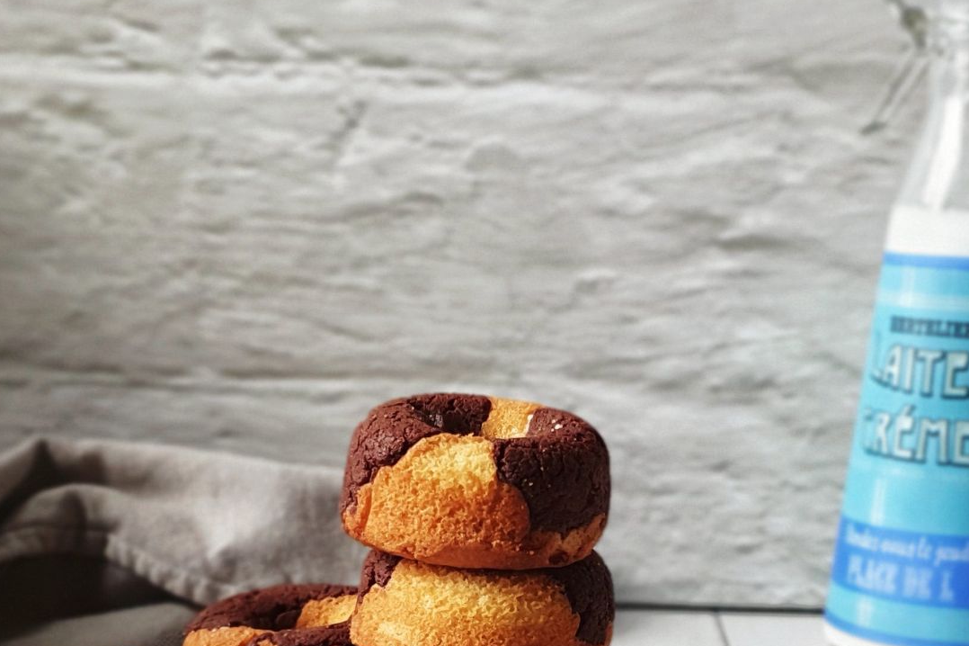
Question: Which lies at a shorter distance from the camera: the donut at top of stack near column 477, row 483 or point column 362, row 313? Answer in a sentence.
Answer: Comparing the donut at top of stack near column 477, row 483 with point column 362, row 313, the nearer to the camera is the donut at top of stack near column 477, row 483.

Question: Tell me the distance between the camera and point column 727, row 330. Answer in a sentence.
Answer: The picture puts point column 727, row 330 at a depth of 882 mm.

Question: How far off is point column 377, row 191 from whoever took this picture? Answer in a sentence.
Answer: As far as I can tell, point column 377, row 191 is 874 mm from the camera.

